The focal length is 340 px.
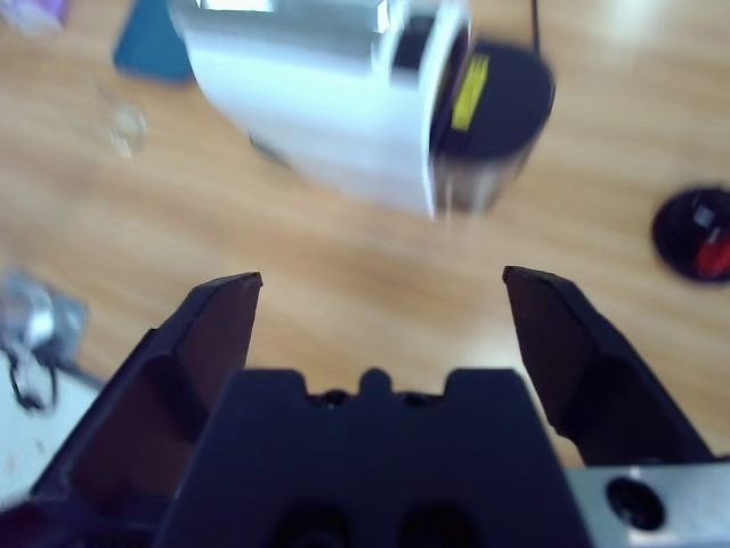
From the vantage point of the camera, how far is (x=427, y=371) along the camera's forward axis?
40.2cm

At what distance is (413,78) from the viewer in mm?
206

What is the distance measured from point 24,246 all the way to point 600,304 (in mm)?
853

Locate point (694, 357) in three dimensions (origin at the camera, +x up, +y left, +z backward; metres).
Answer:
(-0.071, -0.333, -0.346)

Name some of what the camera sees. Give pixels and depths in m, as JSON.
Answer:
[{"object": "machine", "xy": [321, 103], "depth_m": 0.237}]

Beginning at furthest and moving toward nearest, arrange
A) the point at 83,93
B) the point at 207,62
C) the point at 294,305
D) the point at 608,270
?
the point at 83,93, the point at 294,305, the point at 608,270, the point at 207,62

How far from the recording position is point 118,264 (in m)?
0.50

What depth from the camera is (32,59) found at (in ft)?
1.90

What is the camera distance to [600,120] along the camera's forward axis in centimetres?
37.8

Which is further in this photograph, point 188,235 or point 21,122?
point 21,122

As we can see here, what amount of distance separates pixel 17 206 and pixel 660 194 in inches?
37.01

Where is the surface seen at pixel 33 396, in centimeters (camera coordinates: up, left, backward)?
(-17.1, 54.5, -52.4)

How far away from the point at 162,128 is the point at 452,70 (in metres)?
0.46

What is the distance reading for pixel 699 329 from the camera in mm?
346

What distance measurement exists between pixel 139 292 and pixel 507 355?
0.51 m

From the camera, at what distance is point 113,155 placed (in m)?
0.52

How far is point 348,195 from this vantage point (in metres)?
0.43

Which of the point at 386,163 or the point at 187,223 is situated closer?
the point at 386,163
